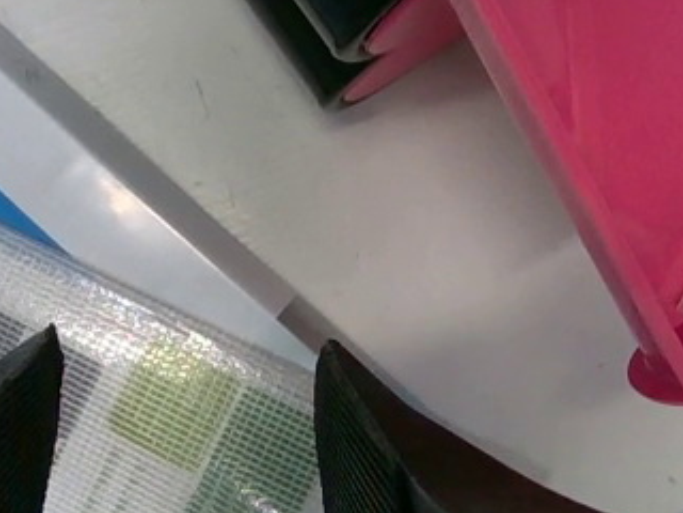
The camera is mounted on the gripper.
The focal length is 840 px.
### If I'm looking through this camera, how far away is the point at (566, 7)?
22.0 cm

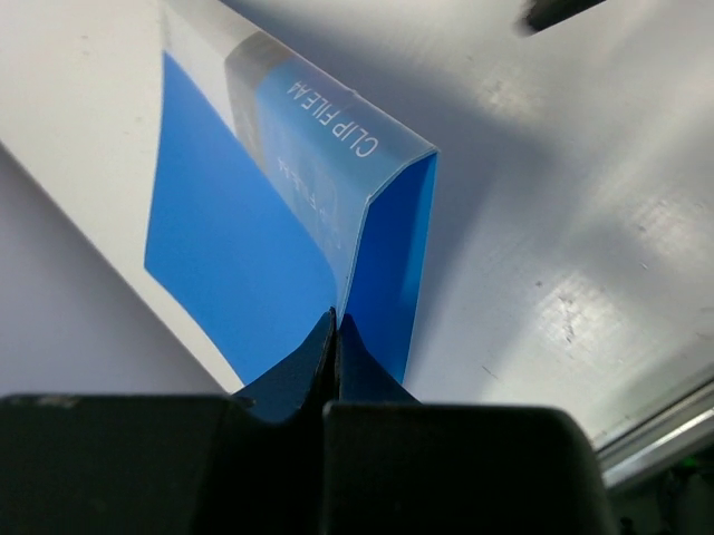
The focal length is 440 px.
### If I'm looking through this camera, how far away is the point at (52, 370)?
37.9 cm

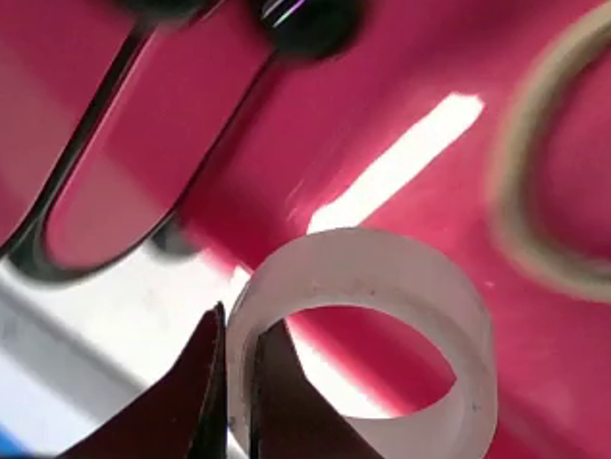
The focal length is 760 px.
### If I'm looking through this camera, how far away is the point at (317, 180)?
24.9 cm

